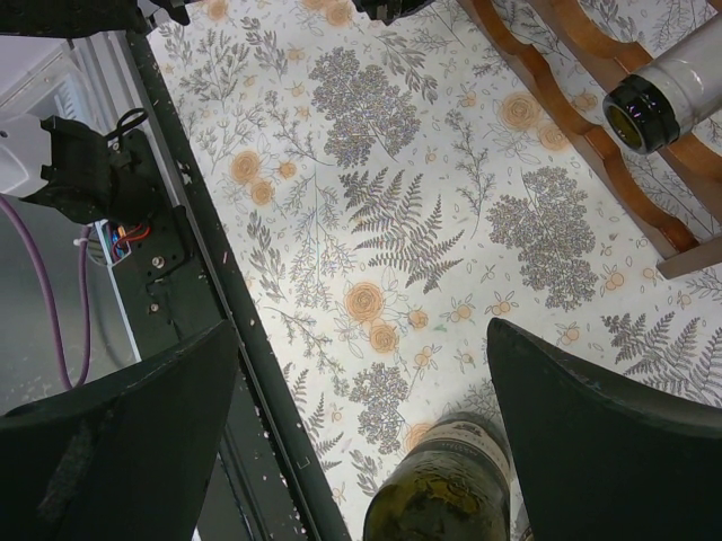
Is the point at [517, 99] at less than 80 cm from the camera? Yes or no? yes
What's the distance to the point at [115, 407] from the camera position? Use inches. 3.1 in
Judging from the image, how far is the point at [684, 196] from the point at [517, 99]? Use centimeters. 16.9 cm
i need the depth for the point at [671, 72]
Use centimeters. 14.4 cm
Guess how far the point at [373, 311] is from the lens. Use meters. 0.441 m
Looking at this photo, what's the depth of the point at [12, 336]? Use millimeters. 598 mm
